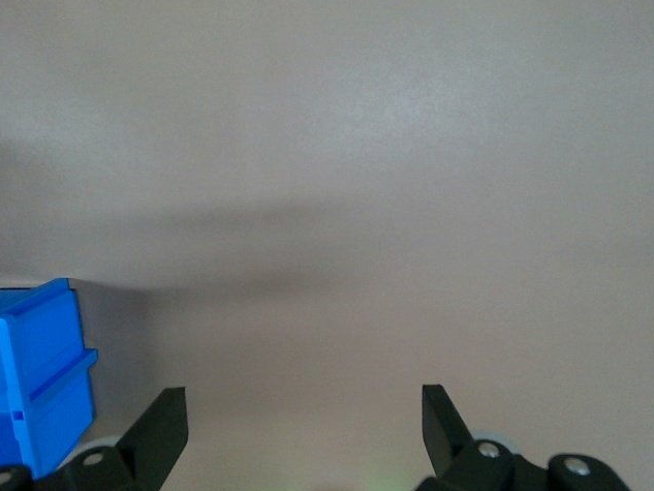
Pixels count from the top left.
Prompt: camera to the spot at (249, 440) distance pls
Measure in millimetres. A rough figure will do.
Response: 645

Prompt: The spot at (249, 440) is how far from the spot at (516, 360)? Measure in millimetres. A rough figure will do.
Response: 439

Prompt: the camera and the spot at (39, 405) more than 250 millimeters apart? True or false?
Response: true

Prompt: Of the spot at (516, 360) and the spot at (37, 391), which sits deeper in the scene?
Response: spot at (516, 360)

Prompt: How far is the spot at (349, 354) from where the picture was taken? Measure in millimetres. A rough figure will do.
Response: 606

Prompt: the depth at the spot at (281, 122)? Measure in millimetres. A rough figure will do.
Response: 534

Prompt: Could you tell me how far apart the spot at (281, 122) and the spot at (349, 354) really are? Measure in millimetres. A rough figure will do.
Response: 349

